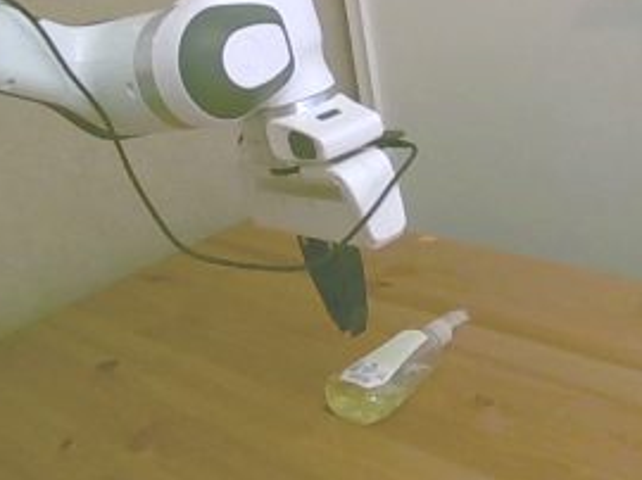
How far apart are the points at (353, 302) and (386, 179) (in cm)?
14.2
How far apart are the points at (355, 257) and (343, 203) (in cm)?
8.3
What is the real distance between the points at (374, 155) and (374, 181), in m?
0.022
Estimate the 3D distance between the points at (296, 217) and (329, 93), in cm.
12.0
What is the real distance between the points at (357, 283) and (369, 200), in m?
0.122
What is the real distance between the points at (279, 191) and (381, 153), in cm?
12.6
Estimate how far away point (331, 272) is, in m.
0.823
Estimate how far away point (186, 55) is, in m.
0.668
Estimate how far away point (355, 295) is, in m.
0.828
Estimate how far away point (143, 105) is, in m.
0.703
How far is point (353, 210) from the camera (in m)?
0.750
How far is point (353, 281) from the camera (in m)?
0.823
